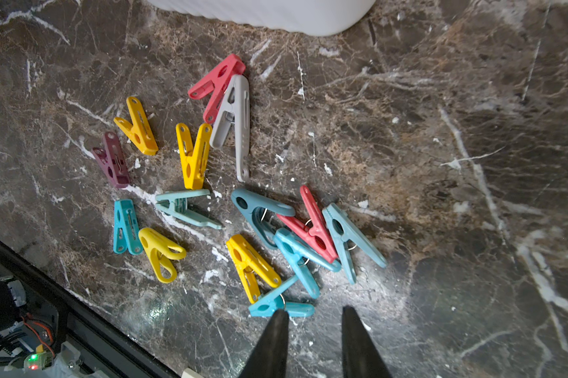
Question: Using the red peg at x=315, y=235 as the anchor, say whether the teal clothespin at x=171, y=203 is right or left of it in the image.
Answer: Left

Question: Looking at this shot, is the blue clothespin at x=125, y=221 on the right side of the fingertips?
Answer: No

